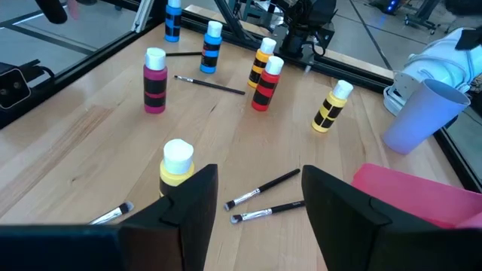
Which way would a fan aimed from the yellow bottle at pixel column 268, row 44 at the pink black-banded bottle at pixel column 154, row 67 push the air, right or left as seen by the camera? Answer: left
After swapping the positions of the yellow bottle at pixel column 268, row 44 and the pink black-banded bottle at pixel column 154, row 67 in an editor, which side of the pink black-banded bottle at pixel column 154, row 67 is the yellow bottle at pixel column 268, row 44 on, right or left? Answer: left
